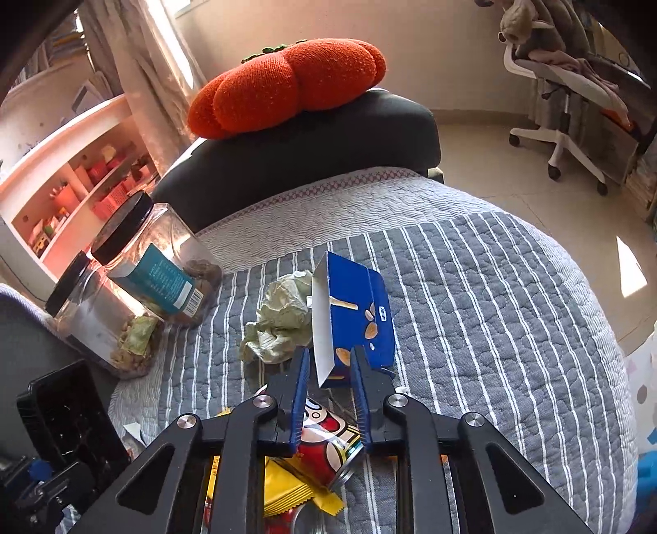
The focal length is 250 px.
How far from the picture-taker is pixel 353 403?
0.194 meters

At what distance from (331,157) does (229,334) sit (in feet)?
0.976

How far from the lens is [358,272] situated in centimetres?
20.2

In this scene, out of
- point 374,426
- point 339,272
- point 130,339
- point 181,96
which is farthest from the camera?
point 181,96

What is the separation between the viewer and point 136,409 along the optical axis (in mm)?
228

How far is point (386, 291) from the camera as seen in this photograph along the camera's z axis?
0.244 metres

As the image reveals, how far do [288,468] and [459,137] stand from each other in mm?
1382

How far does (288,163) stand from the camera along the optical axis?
0.362 m

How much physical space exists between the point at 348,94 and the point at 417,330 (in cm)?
33.0

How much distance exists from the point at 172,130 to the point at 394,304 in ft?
4.088

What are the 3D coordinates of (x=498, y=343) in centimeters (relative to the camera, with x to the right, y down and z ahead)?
(15.0, 4.8, 18.6)

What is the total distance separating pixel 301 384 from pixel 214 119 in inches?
14.89

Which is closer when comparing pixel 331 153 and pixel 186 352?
pixel 186 352

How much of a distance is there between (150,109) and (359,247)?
1167mm

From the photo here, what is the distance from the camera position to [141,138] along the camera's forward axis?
766mm

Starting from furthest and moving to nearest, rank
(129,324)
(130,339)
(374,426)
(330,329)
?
(129,324), (130,339), (330,329), (374,426)

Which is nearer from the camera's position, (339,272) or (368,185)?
(339,272)

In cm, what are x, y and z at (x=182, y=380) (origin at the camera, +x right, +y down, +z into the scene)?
(-16.8, 10.4, 24.0)

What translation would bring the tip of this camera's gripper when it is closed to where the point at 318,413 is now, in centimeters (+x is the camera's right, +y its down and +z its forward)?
(-0.9, 4.9, 2.9)

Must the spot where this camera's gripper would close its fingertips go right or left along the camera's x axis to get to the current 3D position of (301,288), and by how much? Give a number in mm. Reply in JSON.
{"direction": "left", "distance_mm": 25}

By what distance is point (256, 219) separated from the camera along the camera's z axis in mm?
365

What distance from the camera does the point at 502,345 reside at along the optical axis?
183 millimetres

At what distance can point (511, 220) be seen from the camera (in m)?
0.252

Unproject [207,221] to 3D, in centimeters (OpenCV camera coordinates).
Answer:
(-22.8, -12.5, 42.2)

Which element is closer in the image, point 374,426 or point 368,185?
point 374,426

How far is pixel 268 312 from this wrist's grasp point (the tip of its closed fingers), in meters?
0.092

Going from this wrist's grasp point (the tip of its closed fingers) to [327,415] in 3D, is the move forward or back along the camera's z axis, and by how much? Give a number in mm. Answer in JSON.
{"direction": "forward", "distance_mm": 29}
